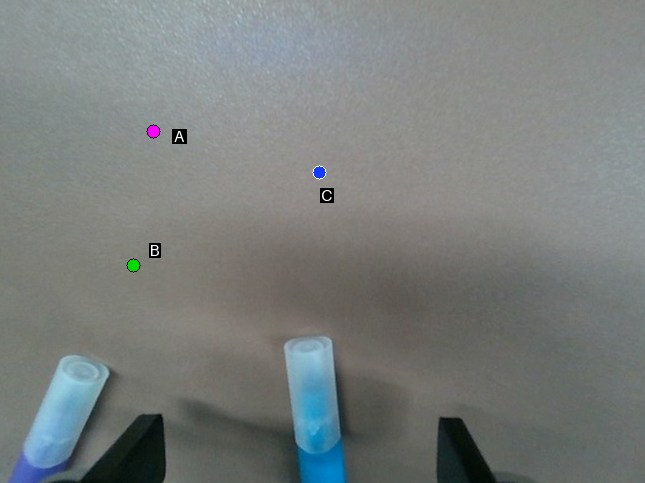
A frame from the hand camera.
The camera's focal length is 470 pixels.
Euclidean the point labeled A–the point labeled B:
4 centimetres.
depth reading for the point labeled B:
15 centimetres.
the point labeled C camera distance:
15 centimetres.
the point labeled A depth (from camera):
15 centimetres.
